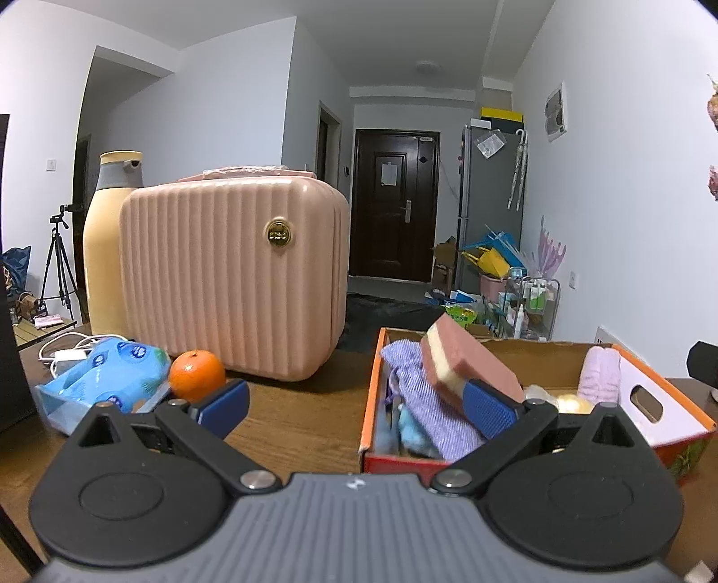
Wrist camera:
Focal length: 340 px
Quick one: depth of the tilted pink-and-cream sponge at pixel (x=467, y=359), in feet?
0.7

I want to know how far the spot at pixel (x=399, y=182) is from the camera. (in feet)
14.8

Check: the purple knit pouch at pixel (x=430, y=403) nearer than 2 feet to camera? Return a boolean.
True

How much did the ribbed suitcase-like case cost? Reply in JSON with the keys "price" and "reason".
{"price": null, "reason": "The photo doesn't show what the case cost, so I can't tell."}

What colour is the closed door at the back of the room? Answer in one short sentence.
The door is dark brown.

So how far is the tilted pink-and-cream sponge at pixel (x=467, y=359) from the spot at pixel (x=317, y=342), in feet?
0.7

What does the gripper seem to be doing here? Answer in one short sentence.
The open gripper seems to be getting ready to pick up or sort items on the table.

